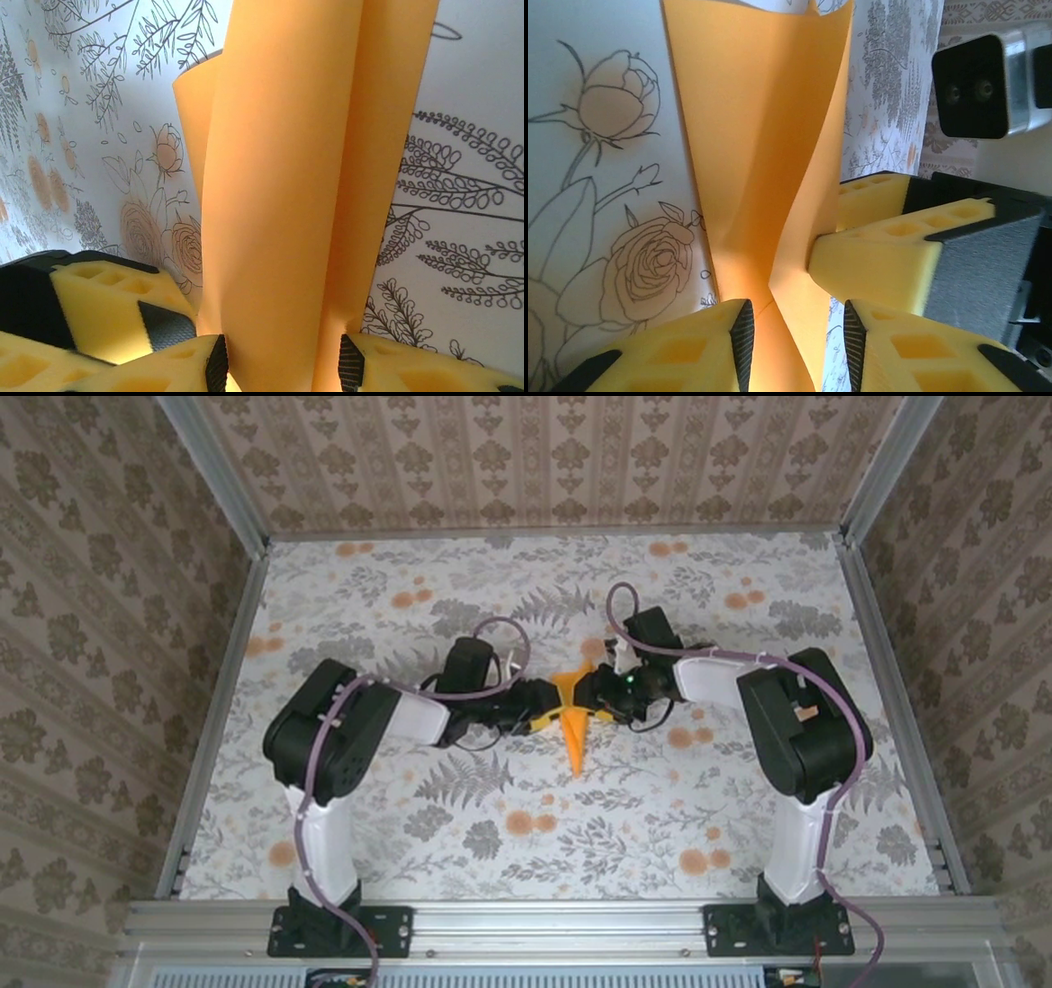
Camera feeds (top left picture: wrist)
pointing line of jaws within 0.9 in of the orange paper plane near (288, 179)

No.

